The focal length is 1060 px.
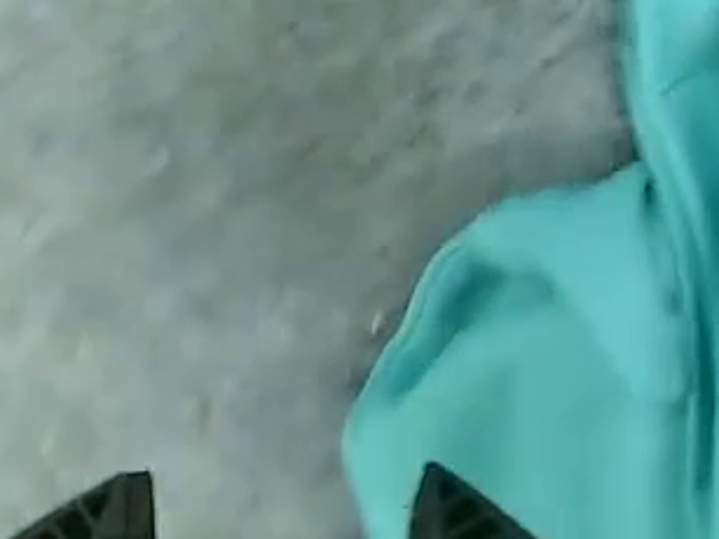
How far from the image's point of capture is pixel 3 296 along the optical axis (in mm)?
234

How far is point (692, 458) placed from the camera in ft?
0.722

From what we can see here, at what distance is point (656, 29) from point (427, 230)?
62 mm

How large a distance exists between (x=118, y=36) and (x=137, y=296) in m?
0.060

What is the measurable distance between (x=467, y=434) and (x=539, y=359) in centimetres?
2.2

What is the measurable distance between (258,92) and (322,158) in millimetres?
21

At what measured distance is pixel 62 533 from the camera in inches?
4.55

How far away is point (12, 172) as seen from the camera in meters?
0.237

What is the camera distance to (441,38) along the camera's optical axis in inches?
9.43

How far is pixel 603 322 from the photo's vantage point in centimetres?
22.6

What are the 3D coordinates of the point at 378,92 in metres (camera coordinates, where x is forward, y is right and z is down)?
(0.238, 0.004, -0.039)

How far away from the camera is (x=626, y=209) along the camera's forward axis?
23.1cm

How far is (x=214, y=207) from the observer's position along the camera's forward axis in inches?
9.29

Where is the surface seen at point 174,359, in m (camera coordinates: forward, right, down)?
(0.233, -0.041, 0.020)

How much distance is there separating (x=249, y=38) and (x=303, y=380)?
0.255ft

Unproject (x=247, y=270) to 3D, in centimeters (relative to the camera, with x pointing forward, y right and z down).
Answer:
(23.5, -2.5, 0.0)

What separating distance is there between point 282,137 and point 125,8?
47 millimetres

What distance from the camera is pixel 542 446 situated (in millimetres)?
225
